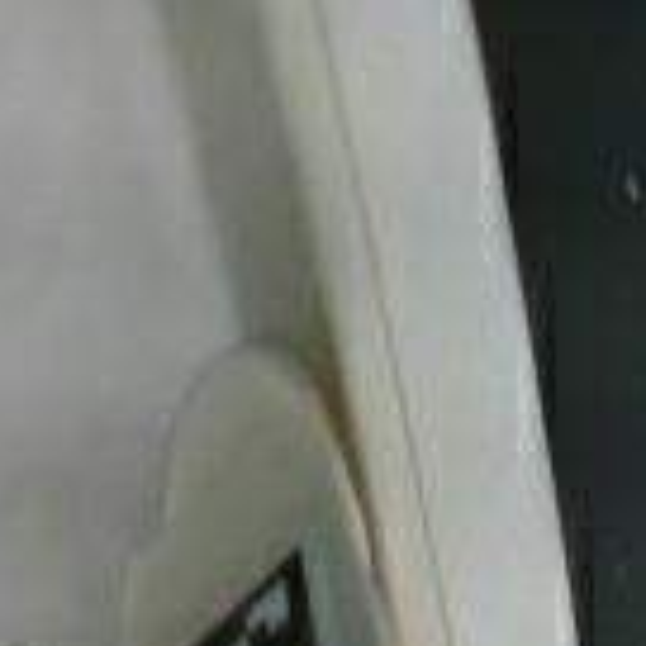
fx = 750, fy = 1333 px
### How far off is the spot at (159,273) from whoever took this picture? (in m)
0.131 metres.

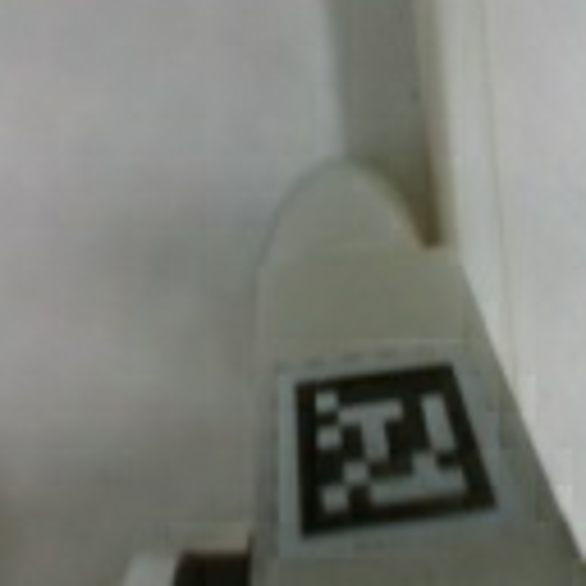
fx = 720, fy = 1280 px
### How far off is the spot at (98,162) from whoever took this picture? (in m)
0.134 metres.

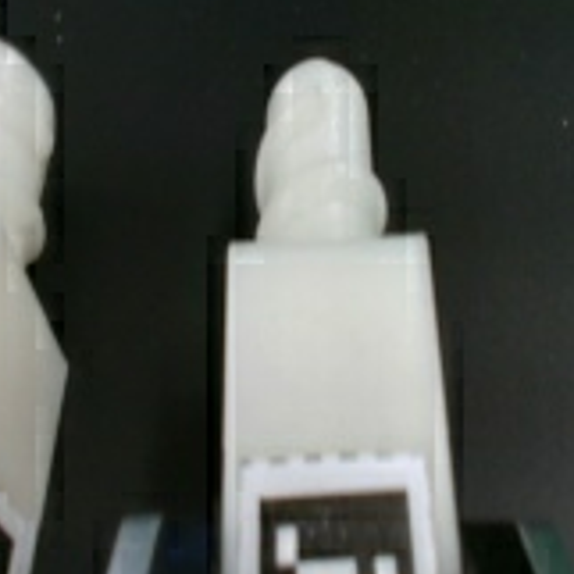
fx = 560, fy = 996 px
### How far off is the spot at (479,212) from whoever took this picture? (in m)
0.118 metres.

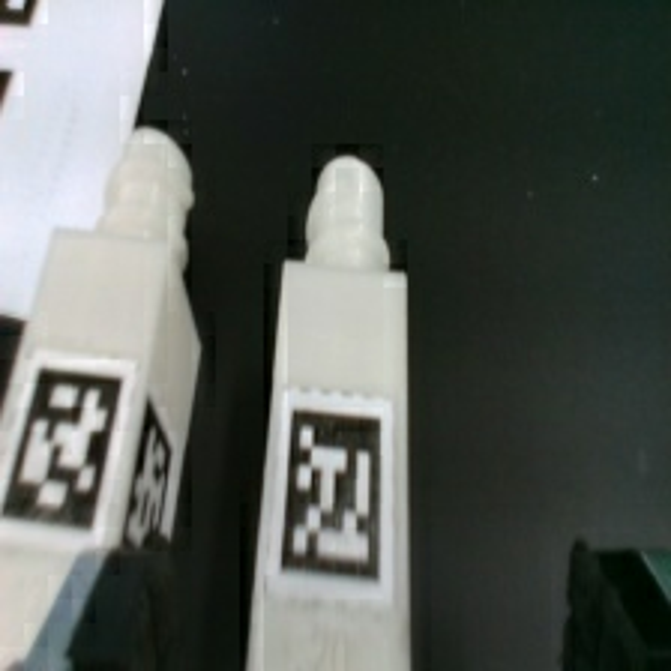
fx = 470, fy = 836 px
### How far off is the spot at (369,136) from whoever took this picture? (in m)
0.164 metres.

